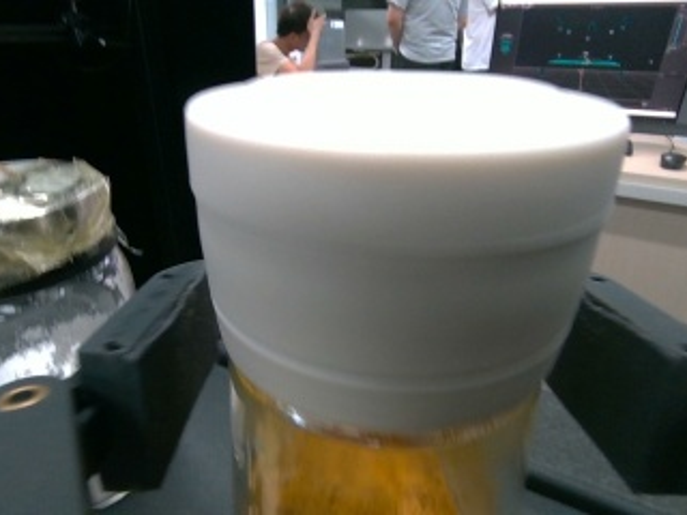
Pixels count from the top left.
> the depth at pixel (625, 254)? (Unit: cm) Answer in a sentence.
Seen from the camera, pixel (625, 254) lies at a depth of 135.7 centimeters.
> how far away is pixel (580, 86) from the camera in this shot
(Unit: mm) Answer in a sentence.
Pixel (580, 86) sits 1672 millimeters from the camera.
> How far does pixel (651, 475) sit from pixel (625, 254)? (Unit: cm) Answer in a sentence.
Measured point to point, pixel (625, 254) and pixel (651, 475) are 149.7 centimeters apart.
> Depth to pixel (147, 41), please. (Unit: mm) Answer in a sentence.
From where the picture was taken, pixel (147, 41) is about 1052 millimeters away.
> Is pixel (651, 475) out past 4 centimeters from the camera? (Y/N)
Y.
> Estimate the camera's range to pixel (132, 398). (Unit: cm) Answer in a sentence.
Seen from the camera, pixel (132, 398) lies at a depth of 6.8 centimeters.
